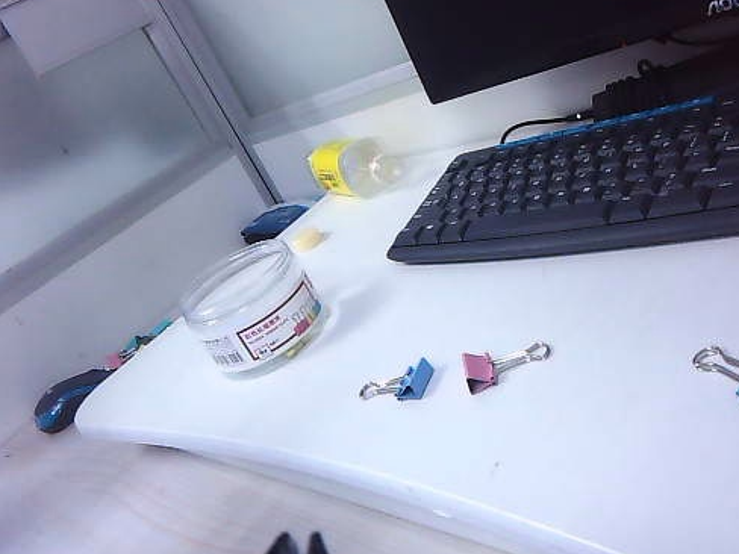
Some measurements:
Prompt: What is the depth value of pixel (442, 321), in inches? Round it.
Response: Pixel (442, 321) sits about 18 inches away.

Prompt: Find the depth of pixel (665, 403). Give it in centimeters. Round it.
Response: About 31 centimeters from the camera.

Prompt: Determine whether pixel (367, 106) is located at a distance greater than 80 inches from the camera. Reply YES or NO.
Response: NO

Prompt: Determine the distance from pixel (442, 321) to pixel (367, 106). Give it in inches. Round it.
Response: Estimated: 18 inches.

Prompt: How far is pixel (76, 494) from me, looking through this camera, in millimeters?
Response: Depth: 620 millimeters.

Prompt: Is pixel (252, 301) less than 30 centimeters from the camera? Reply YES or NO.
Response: NO

